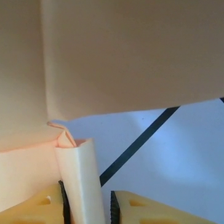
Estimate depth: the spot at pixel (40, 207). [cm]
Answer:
7.3 cm
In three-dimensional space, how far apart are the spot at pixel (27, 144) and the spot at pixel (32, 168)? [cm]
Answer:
1.0 cm
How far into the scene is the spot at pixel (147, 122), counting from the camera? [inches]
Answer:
4.5 in
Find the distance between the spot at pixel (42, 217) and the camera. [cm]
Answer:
6.8 cm
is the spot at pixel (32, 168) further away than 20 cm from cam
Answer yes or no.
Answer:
no
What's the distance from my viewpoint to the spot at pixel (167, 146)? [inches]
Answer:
4.5 in
